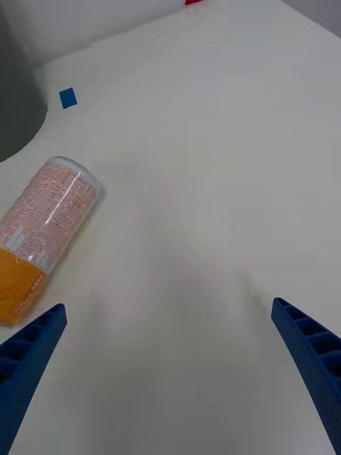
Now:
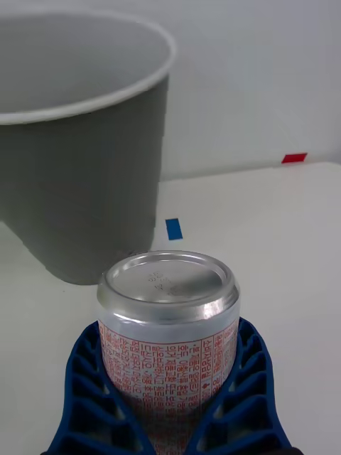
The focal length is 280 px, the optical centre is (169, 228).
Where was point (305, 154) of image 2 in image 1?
out of view
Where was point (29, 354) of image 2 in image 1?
out of view
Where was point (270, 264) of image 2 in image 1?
[170, 100]
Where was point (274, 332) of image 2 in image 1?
[172, 156]
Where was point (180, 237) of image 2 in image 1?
[75, 103]
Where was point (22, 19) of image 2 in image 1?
out of view
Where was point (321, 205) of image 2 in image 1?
[228, 35]
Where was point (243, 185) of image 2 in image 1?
[143, 40]
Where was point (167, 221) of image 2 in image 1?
[61, 93]
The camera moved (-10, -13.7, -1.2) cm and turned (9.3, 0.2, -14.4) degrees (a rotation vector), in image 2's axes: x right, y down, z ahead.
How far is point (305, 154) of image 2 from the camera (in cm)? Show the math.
In image 1: out of view, so can't triangulate
Depth ≈ 48.9 cm
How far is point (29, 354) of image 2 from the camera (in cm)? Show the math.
In image 1: out of view, so can't triangulate
Depth ≈ 28.3 cm
